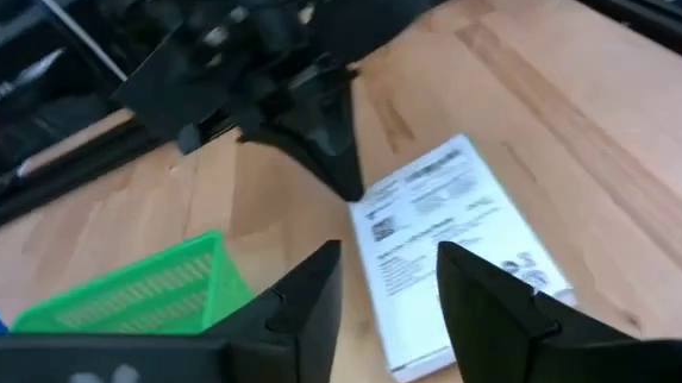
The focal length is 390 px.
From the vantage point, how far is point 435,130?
0.28 metres

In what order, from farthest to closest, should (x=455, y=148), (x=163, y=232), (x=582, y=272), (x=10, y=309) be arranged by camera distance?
(x=10, y=309)
(x=163, y=232)
(x=455, y=148)
(x=582, y=272)

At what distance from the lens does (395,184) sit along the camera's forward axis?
0.24m

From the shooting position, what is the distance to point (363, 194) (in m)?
0.26

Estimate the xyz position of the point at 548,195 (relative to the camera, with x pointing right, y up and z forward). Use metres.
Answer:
(0.113, -0.002, 0.204)

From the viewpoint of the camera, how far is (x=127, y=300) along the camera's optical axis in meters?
0.25

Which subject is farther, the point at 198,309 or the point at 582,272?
the point at 198,309

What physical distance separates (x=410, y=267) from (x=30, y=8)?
2.678 feet

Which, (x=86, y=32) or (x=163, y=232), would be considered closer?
(x=163, y=232)

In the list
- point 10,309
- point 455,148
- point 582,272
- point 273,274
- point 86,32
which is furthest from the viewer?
point 86,32

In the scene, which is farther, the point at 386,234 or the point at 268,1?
the point at 386,234

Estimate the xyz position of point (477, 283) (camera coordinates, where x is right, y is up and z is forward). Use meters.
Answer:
(0.027, -0.018, 0.075)

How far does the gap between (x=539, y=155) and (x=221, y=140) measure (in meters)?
0.32

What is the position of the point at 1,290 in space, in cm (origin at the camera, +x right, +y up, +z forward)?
(-36.3, -10.7, 42.6)

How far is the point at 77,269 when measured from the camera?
15.06 inches

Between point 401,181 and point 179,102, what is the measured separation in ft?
0.43

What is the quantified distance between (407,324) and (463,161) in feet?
0.34

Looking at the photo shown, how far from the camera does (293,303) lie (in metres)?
0.07

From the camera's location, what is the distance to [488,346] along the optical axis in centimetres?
7.0

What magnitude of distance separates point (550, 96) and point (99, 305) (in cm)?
32.1

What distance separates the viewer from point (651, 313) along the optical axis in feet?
0.49

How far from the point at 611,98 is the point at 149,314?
0.32m

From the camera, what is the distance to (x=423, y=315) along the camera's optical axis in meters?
0.18
